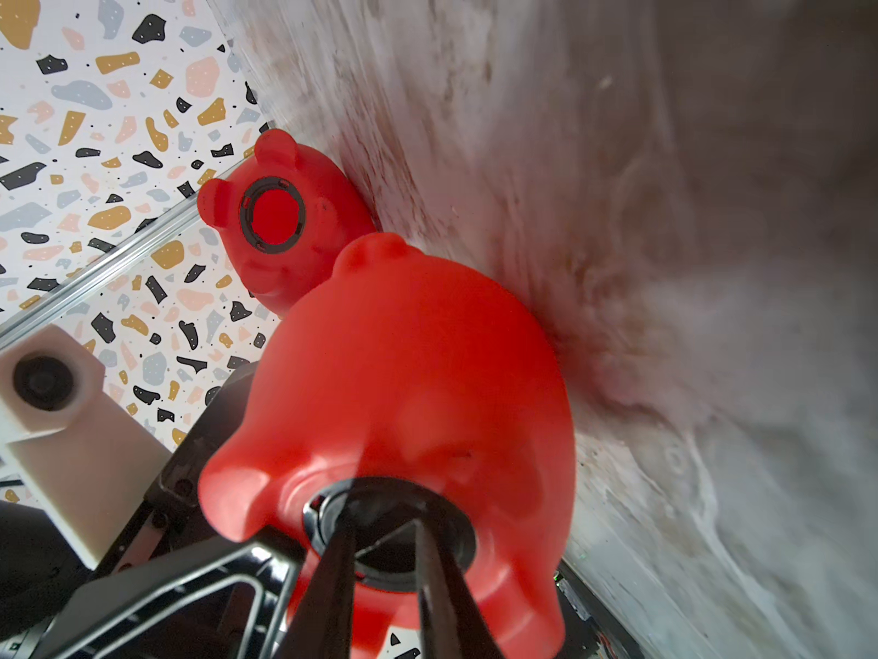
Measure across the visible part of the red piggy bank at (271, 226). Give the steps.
Physical size ≈ 9.1 cm
Opposite edges: (231, 262), (338, 168)
Size in pixels = √((338 - 231)² + (262 - 168)²) = 142 px
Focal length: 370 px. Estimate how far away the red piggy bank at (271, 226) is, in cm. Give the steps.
Distance from the camera = focal length · physical size / size in pixels = 370 · 9.1 / 142 = 23.7 cm
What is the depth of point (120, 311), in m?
0.74
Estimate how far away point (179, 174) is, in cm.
67.1
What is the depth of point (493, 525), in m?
0.09
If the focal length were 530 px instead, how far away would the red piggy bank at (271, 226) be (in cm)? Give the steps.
Distance from the camera = focal length · physical size / size in pixels = 530 · 9.1 / 142 = 34.0 cm
